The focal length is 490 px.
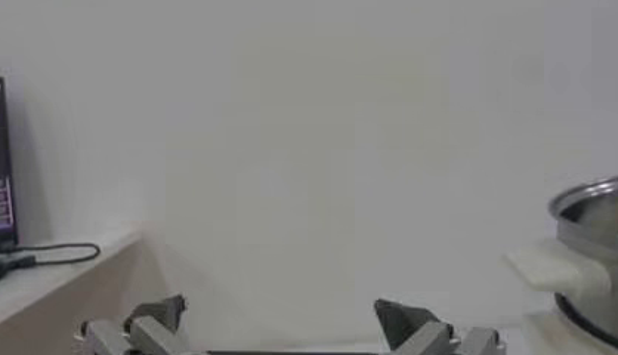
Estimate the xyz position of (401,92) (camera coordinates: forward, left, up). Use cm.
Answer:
(67.0, -12.2, 11.4)

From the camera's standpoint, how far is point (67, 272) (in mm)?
514

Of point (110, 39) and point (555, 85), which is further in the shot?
point (110, 39)

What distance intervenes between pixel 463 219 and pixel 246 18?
0.407 meters

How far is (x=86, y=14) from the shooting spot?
0.704 meters

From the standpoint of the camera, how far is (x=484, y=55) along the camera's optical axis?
0.657 m

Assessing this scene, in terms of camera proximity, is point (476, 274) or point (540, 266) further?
point (476, 274)

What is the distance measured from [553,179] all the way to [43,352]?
806mm

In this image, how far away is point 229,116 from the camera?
2.280ft

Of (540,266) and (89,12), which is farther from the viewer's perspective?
(89,12)

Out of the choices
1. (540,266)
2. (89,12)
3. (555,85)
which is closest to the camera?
(540,266)

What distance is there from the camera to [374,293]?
0.693m

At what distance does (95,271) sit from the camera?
2.397ft

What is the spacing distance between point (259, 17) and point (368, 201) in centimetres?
29.9

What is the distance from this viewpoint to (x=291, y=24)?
0.678 m

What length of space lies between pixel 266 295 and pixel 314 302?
7.0 cm

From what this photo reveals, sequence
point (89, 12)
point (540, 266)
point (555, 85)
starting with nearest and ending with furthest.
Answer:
point (540, 266) < point (555, 85) < point (89, 12)

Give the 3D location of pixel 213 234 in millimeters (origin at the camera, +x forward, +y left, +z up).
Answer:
(709, 142, -84)

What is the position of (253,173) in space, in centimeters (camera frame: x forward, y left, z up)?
(69.7, 8.1, 0.5)

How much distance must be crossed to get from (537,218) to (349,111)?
283 mm

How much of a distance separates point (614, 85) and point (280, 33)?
1.410 feet

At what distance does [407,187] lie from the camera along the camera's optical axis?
67.8 centimetres

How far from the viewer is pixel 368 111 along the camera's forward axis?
0.676 meters
